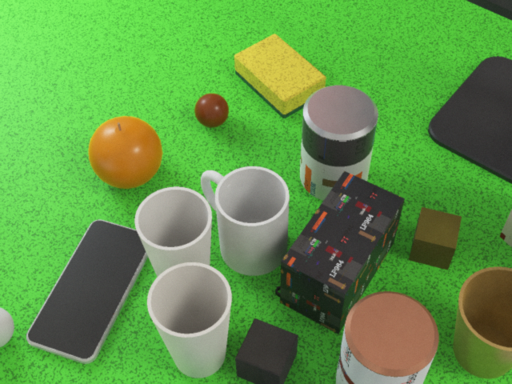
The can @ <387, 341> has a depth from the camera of 57.4 cm.
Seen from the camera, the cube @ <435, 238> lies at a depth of 71.3 cm.
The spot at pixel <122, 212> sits 78.7 cm from the camera.
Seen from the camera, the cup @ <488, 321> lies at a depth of 69.2 cm.
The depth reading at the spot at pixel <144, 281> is 73.6 cm.
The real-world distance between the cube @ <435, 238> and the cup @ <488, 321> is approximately 9.1 cm.
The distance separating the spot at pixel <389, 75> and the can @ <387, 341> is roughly 42.5 cm.
